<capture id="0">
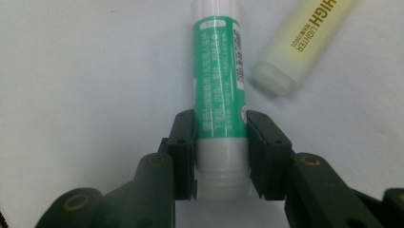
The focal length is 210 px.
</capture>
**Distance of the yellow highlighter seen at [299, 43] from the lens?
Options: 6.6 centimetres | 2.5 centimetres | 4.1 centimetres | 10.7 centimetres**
10.7 centimetres

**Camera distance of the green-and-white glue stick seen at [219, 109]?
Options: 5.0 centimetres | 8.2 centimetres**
8.2 centimetres

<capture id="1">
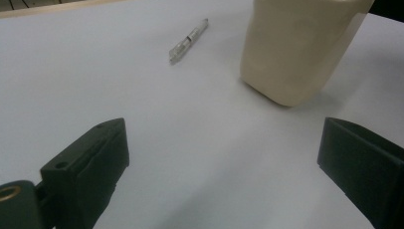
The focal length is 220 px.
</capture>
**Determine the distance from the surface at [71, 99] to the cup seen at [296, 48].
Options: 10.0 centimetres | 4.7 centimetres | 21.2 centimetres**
21.2 centimetres

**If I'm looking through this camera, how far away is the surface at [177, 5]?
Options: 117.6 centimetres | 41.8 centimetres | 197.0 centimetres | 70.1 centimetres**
41.8 centimetres

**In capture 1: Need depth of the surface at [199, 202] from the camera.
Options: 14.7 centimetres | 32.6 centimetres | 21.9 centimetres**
14.7 centimetres

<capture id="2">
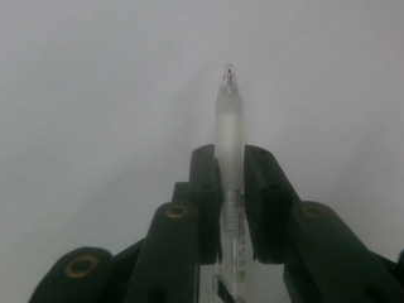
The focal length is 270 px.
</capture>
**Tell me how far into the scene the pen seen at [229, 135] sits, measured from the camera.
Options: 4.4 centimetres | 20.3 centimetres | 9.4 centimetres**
9.4 centimetres

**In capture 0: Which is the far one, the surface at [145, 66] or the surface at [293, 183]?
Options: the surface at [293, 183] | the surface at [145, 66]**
the surface at [145, 66]

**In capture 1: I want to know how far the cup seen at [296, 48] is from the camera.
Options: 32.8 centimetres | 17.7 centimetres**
17.7 centimetres

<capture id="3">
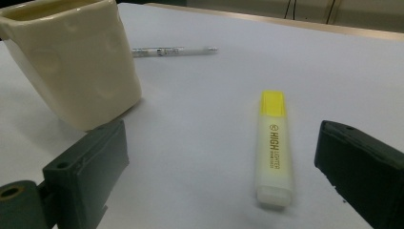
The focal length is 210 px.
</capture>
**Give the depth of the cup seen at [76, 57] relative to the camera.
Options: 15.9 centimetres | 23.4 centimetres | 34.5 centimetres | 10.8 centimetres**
15.9 centimetres

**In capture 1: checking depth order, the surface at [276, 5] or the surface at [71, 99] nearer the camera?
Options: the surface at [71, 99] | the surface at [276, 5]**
the surface at [276, 5]

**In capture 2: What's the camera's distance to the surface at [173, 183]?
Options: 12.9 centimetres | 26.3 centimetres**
12.9 centimetres

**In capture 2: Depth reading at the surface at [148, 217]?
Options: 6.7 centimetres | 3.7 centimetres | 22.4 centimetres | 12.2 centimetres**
12.2 centimetres

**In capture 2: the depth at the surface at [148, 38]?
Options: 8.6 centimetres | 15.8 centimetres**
15.8 centimetres

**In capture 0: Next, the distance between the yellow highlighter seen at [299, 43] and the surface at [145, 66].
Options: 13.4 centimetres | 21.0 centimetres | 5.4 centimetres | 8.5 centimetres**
8.5 centimetres

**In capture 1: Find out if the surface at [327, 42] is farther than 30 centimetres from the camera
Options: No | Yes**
No

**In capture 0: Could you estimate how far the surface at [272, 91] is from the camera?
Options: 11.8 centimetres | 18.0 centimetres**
11.8 centimetres

